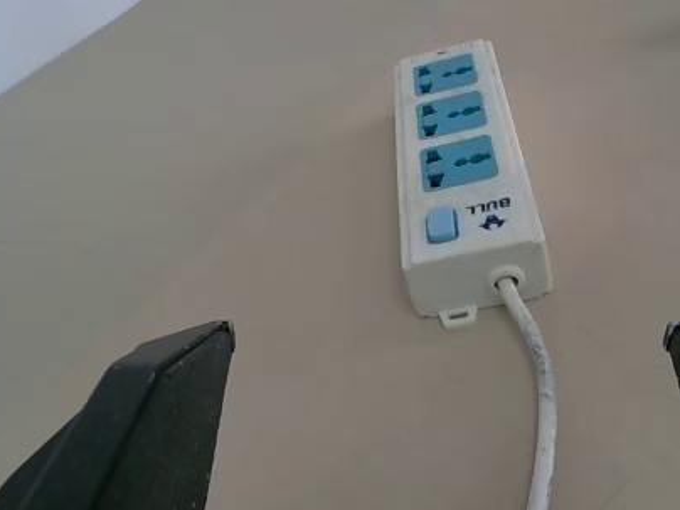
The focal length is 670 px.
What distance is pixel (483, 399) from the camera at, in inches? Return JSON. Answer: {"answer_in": 9.3}
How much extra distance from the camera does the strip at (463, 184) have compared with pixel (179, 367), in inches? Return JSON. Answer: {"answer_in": 7.6}
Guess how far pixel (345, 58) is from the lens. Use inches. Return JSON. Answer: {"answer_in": 18.5}
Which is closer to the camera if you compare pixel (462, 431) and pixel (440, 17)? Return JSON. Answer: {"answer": "pixel (462, 431)"}
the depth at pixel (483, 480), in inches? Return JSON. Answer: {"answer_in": 8.4}
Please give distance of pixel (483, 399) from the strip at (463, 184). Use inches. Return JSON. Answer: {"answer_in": 3.5}
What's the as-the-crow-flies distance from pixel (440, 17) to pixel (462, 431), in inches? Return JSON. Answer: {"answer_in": 13.3}
